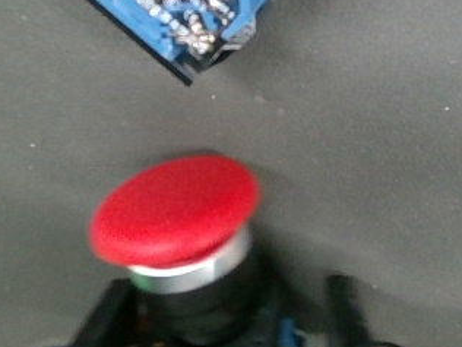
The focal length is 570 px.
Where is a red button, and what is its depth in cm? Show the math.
Position in the image: (179, 210)
Opposite edges: (91, 233), (258, 194)
Apparent size = √((258 − 91)² + (233 − 194)²) = 171 px
Real size ≈ 3.8 cm
Depth = focal length × real size ÷ apparent size = 570 × 3.8 ÷ 171 = 12.7 cm
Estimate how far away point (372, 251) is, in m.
0.152
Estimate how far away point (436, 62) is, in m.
0.132
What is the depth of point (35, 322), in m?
0.172
